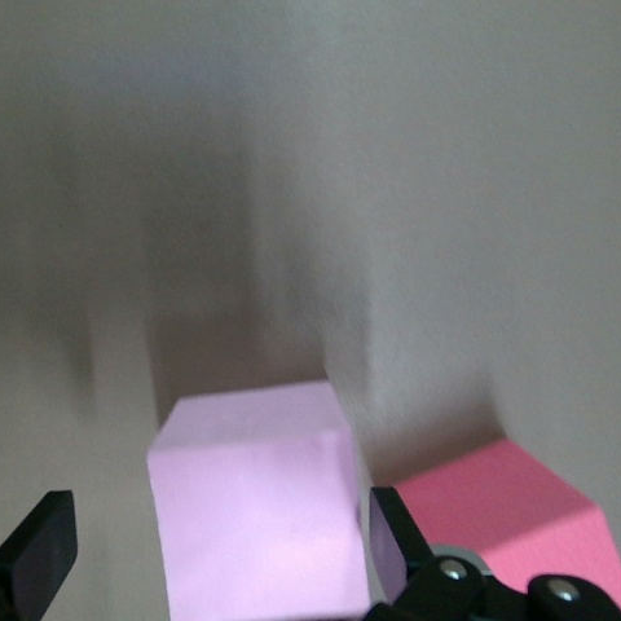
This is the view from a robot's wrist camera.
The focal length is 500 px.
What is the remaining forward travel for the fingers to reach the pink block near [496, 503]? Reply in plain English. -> Roughly 0.6 cm.
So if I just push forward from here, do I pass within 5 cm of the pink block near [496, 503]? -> no
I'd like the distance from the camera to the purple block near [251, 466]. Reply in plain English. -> 14.2 cm.
